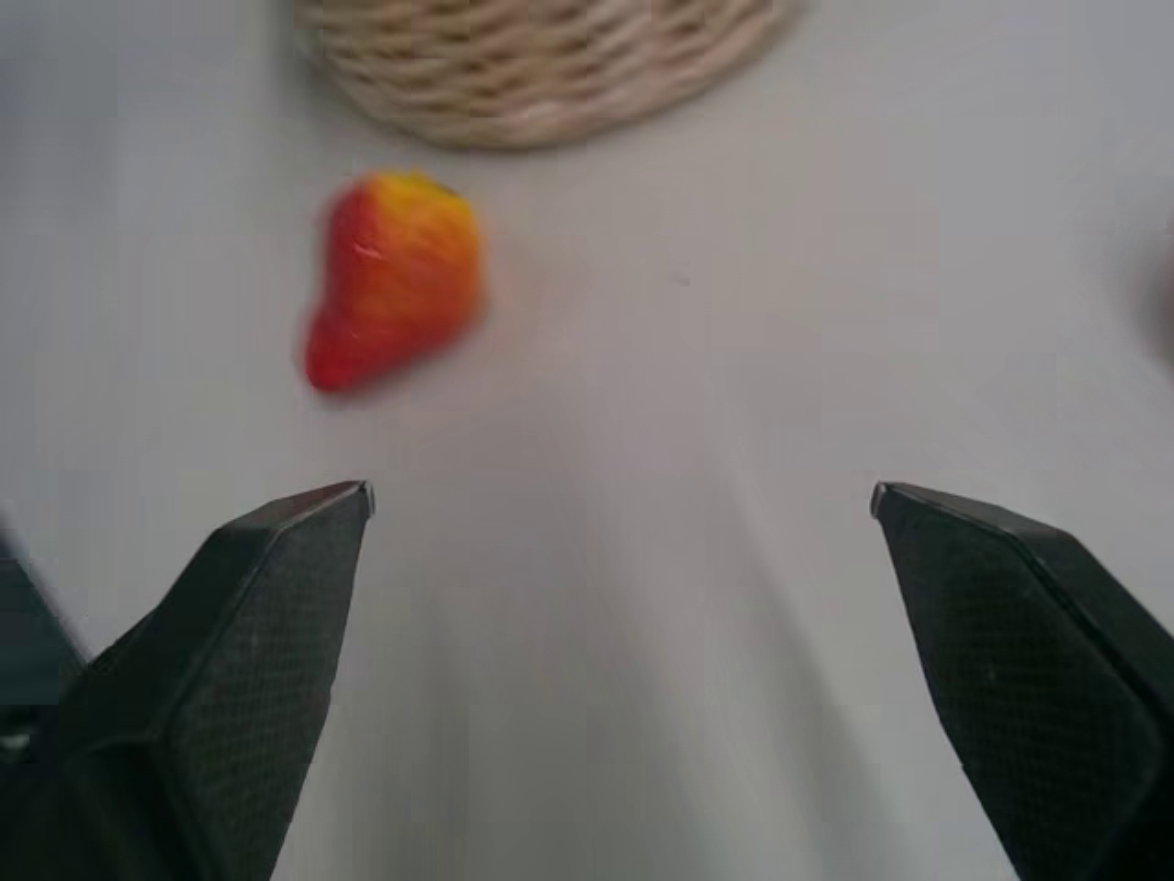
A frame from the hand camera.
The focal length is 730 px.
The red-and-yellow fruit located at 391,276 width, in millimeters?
45 millimeters
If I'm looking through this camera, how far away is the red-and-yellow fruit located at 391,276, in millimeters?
196 millimeters
